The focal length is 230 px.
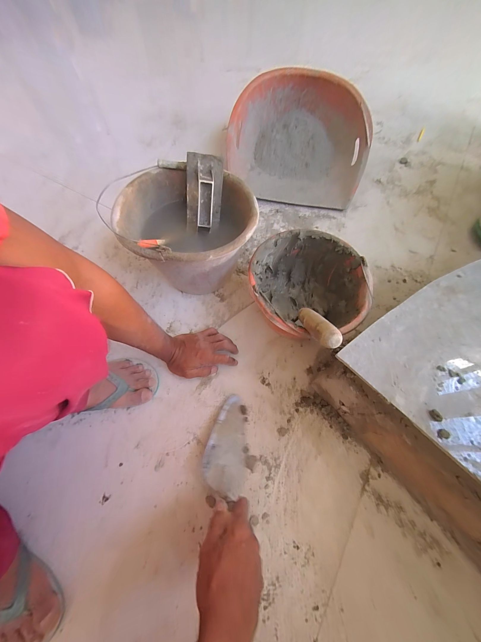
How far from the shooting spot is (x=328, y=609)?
375 millimetres

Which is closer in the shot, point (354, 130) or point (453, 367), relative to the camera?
point (453, 367)

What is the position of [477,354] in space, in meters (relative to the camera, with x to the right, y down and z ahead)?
(0.353, 0.049, 0.341)

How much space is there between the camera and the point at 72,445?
1.539 feet

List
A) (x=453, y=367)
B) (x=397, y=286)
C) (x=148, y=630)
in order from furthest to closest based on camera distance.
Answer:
(x=397, y=286) > (x=148, y=630) > (x=453, y=367)

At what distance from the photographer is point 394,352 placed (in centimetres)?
34.7

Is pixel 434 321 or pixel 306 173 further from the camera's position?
pixel 306 173

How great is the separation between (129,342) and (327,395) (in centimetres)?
40.8

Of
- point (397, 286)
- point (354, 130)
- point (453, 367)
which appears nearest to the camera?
point (453, 367)

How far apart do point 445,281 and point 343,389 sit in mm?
259

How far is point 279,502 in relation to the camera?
0.429 metres

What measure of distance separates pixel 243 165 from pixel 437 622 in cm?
113.2

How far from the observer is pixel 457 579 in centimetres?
38.9

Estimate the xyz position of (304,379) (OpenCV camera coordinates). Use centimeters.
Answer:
(14.5, 13.3, 52.0)

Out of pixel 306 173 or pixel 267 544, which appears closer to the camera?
pixel 267 544

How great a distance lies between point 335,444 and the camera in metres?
0.470

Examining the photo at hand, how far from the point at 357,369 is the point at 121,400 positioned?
0.443 metres

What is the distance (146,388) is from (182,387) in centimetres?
7.4

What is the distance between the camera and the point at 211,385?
516mm

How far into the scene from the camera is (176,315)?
583 millimetres

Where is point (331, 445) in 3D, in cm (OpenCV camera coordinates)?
(18.6, 25.5, 46.9)

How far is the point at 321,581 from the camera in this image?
1.271 feet

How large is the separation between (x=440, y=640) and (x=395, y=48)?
186.4 centimetres
